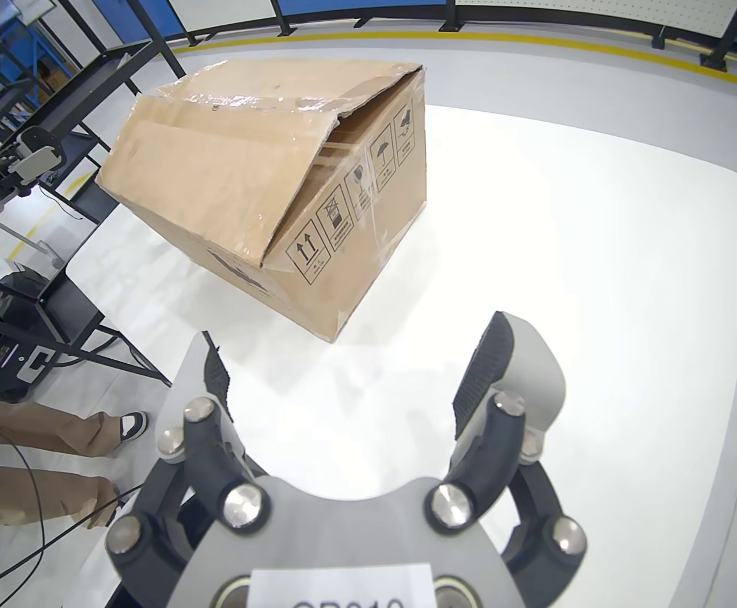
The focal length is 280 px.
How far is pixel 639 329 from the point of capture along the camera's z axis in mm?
253

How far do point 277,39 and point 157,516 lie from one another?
10.824ft

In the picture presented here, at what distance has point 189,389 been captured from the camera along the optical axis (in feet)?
0.29

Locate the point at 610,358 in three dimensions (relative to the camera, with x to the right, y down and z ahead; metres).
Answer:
(0.240, 0.054, 0.249)

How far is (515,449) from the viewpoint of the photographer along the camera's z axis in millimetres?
66

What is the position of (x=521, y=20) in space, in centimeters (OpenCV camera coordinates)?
(101.3, -175.0, 151.4)

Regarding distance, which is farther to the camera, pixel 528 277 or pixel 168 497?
pixel 528 277

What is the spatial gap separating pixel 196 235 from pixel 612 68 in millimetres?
2128

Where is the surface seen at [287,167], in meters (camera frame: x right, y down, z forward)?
(-0.052, -0.097, 0.196)

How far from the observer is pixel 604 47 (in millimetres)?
1304

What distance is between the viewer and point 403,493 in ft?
0.20

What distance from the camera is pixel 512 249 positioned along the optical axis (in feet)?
1.04

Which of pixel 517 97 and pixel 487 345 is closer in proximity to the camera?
pixel 487 345

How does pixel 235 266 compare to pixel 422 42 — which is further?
pixel 422 42

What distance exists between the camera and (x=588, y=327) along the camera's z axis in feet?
0.87

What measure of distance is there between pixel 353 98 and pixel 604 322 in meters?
0.31

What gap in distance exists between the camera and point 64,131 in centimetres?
51.4

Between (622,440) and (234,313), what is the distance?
43.7 cm

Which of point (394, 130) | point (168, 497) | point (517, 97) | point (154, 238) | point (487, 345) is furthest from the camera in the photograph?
point (517, 97)

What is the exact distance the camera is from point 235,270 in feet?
0.86

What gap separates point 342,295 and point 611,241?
0.31 m

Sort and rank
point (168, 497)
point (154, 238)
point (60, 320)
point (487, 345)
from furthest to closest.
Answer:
point (60, 320) → point (154, 238) → point (487, 345) → point (168, 497)

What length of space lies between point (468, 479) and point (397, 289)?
0.900 feet
